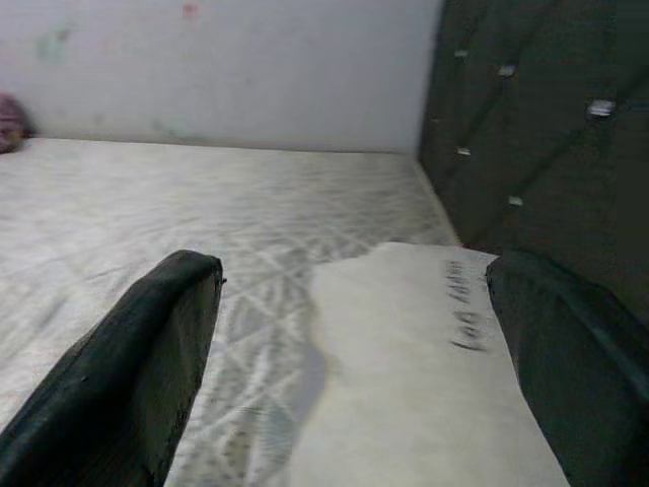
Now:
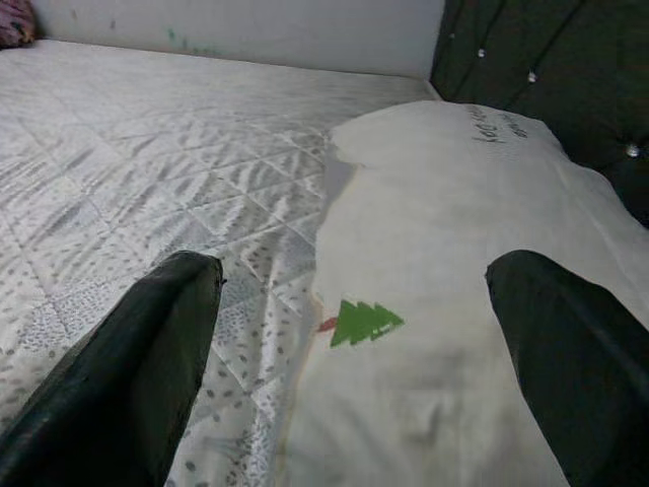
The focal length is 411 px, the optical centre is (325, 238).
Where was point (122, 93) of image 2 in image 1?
[104, 208]
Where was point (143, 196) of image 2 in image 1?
hidden
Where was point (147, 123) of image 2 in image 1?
[127, 249]
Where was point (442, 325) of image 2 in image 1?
out of view
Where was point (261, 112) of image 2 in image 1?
[244, 220]
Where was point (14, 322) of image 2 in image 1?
out of view
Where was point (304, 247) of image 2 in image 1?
[285, 425]
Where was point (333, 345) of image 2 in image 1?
out of view
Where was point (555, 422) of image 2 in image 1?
on the gripper
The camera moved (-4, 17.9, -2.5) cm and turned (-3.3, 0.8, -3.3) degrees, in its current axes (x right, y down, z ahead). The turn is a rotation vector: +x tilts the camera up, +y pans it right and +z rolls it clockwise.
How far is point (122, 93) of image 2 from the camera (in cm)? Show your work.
Match in image 1: (104, 208)
Lens distortion: small
Without the rotation = (104, 208) rotated by (3.3, -0.8, 3.3) degrees = (98, 171)
Shift in y = 171 − 93 = 78 px
Pixels from centre = 171 − 238 = -67 px
Depth = (focal length × move down − pixels from centre × move ahead) ÷ shift = (411 × 17.9 − (-67) × (-2.5)) ÷ 78 = (7356.9 − 167.5) ÷ 78 = 7189.4 ÷ 78 = 92.2 cm
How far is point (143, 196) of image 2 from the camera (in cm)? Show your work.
Match in image 1: hidden, so can't triangulate
Estimated depth ≈ 57.8 cm
